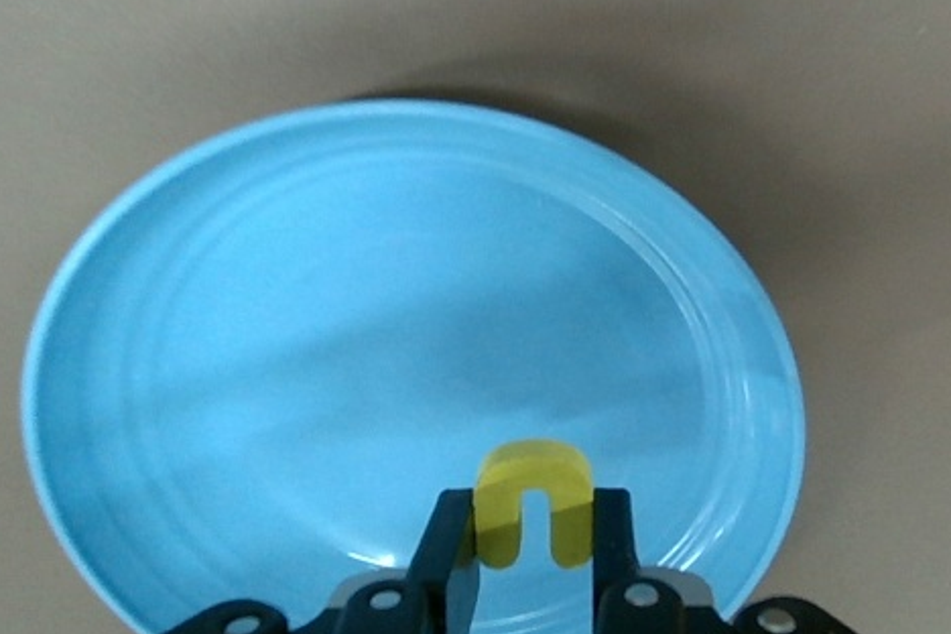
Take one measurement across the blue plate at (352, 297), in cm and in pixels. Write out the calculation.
Actual size ~ 18.4 cm
Edge pixels: (24, 378), (788, 346)
Size in pixels = sqrt((788 - 24)**2 + (378 - 346)**2) = 765 px
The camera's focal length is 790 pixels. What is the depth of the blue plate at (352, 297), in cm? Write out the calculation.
Depth = focal length * actual size / size in pixels = 790 * 18.4 / 765 = 19.0 cm
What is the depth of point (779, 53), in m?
0.193
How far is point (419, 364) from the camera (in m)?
0.216
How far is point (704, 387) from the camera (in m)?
0.221
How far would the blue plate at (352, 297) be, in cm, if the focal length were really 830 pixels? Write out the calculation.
Depth = focal length * actual size / size in pixels = 830 * 18.4 / 765 = 20.0 cm
